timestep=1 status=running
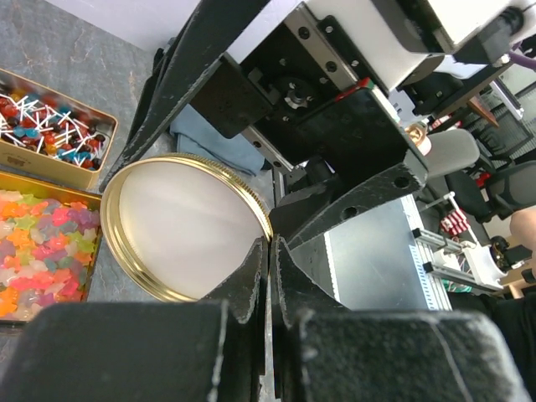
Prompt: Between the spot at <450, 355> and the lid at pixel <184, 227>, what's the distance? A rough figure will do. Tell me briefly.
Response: About 15 cm, straight-line.

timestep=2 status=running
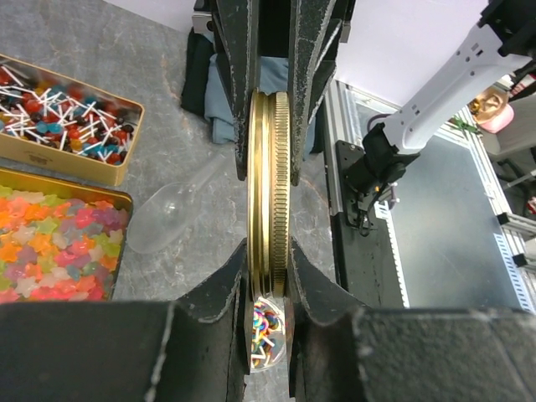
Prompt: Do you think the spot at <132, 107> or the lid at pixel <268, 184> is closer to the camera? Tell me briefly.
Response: Closer: the lid at pixel <268, 184>

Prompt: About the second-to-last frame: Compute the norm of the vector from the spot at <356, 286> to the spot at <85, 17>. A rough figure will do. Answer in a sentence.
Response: They're about 80 cm apart.

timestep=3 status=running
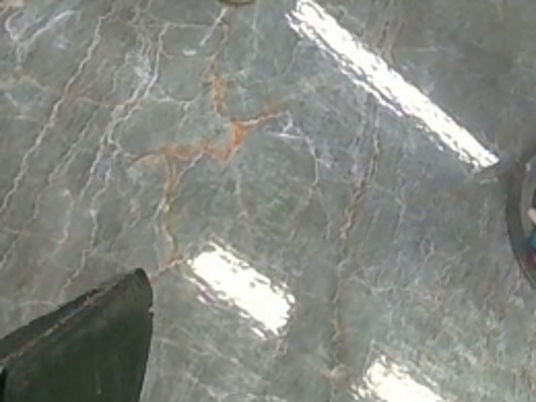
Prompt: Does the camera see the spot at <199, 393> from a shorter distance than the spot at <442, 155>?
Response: Yes.

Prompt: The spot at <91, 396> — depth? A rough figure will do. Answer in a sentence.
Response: The depth is 13 cm.

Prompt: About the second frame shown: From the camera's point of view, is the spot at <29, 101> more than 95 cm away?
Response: No.

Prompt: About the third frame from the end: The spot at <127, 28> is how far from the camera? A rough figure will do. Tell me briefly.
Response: Approximately 69 cm.

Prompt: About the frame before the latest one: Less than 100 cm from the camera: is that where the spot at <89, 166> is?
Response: Yes.

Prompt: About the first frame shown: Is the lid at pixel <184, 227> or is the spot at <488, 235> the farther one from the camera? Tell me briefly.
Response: The spot at <488, 235>, by depth.

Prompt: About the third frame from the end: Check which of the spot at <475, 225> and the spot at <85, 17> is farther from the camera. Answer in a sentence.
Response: The spot at <475, 225> sits farther back.

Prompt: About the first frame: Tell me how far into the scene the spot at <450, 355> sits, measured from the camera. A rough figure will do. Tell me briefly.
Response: Around 3 cm.

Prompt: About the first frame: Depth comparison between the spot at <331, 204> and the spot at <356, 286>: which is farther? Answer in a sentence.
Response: That's the spot at <356, 286>.

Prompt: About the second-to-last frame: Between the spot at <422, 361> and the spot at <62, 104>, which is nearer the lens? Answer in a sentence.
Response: I'd say the spot at <422, 361>.

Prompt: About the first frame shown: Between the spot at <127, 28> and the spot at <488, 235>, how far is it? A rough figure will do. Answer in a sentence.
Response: I get 340 cm.

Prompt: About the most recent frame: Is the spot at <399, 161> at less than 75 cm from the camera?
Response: Yes.

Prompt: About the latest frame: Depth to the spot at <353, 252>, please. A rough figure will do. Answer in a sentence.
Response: The spot at <353, 252> sits about 29 cm away.

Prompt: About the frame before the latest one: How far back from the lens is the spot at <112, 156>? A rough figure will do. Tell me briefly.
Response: Maybe 44 cm.

